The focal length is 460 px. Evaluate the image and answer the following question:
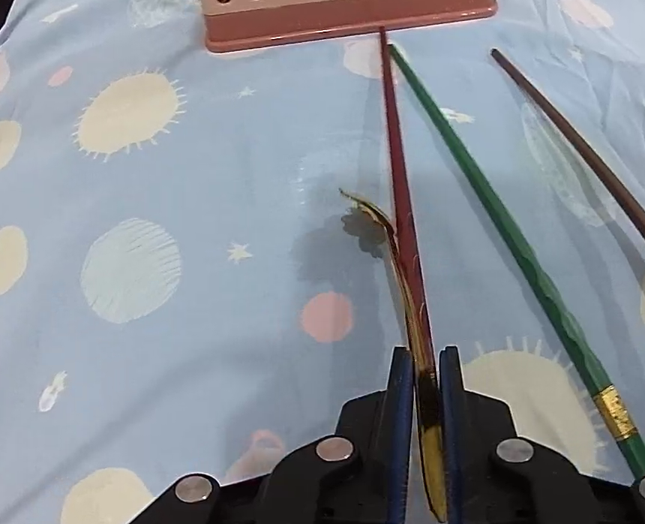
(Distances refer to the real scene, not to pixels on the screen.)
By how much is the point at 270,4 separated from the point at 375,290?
0.562 feet

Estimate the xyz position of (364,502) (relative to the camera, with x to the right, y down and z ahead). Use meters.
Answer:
(0.005, 0.041, 0.071)

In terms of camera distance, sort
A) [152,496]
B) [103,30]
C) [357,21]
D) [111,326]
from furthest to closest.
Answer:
[103,30], [357,21], [111,326], [152,496]

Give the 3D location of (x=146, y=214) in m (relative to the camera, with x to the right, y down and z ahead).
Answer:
(-0.080, -0.020, 0.196)

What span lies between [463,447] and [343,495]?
25 mm

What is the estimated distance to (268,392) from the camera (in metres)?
0.154

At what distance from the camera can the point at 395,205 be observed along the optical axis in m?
0.184

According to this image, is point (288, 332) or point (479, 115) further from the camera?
point (479, 115)

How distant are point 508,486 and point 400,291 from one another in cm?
10.1

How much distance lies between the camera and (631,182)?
178 mm

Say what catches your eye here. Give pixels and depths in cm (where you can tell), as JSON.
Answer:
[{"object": "gold flower spoon", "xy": [432, 467]}, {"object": "dark red chopstick", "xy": [399, 158], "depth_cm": 19.6}, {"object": "green chopstick", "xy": [506, 229], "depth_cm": 17.1}]

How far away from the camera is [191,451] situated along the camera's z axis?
0.480 feet

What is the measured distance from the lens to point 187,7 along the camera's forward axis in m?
0.280

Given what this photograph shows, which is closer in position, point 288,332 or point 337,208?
point 288,332

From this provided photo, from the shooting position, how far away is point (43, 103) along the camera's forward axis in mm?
246

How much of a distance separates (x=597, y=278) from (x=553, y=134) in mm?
78

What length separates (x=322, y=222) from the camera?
0.185 metres

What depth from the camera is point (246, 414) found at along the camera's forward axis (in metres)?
0.151
